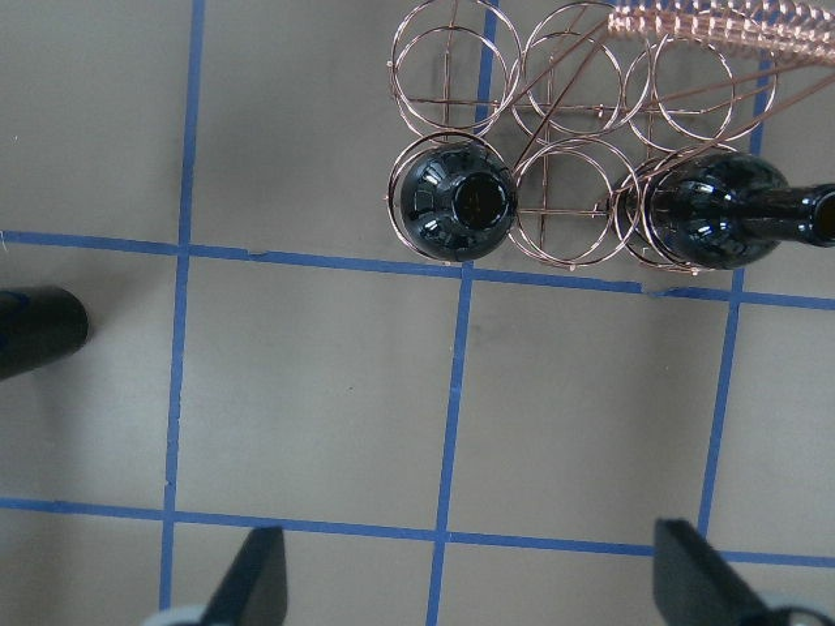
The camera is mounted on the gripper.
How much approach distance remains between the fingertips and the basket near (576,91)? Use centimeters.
36.9 cm

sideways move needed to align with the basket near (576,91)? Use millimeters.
Right 118 mm

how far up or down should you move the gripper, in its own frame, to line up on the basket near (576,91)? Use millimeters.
Up 212 mm

